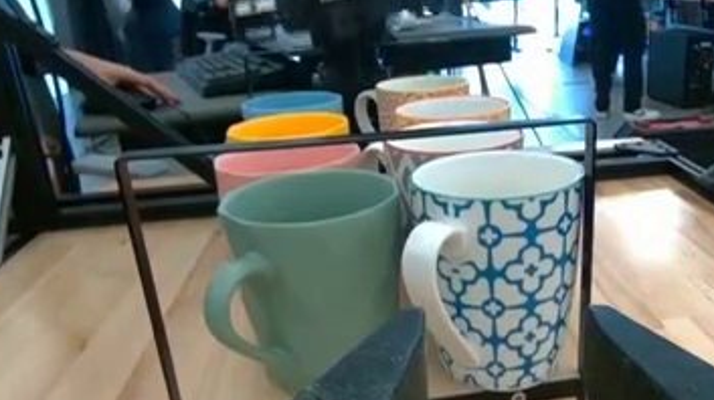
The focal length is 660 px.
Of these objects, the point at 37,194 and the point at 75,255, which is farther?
the point at 37,194

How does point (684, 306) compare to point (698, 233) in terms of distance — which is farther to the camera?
point (698, 233)

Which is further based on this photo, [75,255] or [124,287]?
[75,255]

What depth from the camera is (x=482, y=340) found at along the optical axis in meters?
0.313

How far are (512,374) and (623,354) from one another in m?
0.257

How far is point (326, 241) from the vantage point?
308 mm

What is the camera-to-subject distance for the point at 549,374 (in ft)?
1.110

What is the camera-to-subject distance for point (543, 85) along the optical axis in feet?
14.027

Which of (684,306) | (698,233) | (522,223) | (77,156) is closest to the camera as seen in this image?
(522,223)

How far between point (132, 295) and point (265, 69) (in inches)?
24.07

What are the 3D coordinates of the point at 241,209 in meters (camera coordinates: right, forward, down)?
(-0.058, 0.353, 0.005)

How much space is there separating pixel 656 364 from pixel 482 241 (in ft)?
0.709

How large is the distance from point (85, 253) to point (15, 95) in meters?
0.183

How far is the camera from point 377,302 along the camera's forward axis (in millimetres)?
334

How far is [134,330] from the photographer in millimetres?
504

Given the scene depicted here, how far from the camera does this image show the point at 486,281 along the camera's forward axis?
29.9 cm

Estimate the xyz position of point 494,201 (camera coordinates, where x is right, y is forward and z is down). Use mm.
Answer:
(61, 283, 0)

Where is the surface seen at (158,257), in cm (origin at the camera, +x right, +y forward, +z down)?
(-17.8, 62.8, 5.3)

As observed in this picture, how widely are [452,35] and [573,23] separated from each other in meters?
3.792

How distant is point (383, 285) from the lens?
1.097ft

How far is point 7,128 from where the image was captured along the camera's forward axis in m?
0.718

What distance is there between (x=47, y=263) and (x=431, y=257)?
0.486 meters

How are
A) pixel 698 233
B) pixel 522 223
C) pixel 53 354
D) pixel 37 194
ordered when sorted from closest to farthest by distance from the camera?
pixel 522 223 < pixel 53 354 < pixel 698 233 < pixel 37 194
